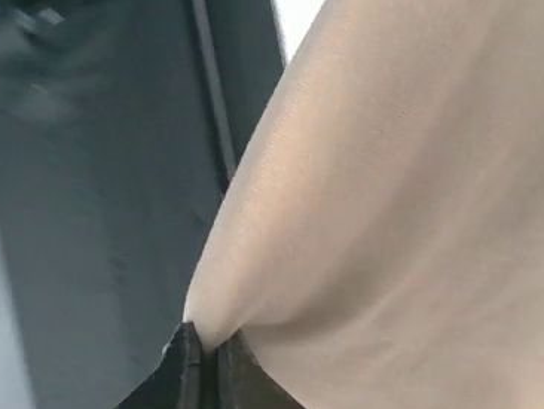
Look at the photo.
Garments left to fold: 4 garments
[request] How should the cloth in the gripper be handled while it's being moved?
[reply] Keep it pinched and move slowly
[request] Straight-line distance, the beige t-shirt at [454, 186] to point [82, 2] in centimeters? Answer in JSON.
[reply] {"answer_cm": 17.6}
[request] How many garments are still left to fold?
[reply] 4 garments
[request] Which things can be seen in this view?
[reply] A piece of beige fabric, dark gripper tips and a large dark grey surface behind them.
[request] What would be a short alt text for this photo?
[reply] Gripper pinching hanging beige fabric
